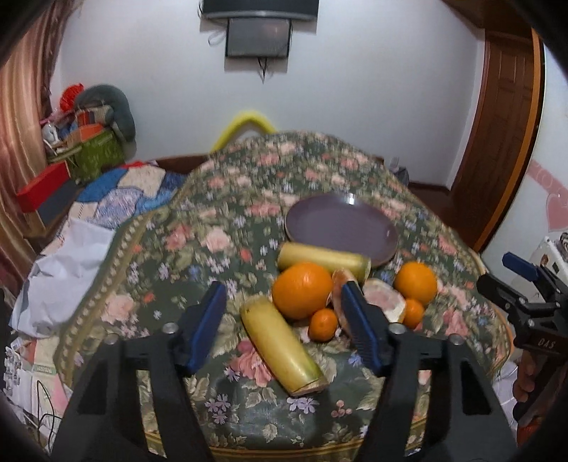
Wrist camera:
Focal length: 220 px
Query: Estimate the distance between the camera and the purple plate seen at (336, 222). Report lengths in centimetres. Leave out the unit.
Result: 38.3
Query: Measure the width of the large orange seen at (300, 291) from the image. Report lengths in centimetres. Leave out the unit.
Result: 6.4
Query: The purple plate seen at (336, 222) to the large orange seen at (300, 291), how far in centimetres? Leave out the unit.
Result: 20.8
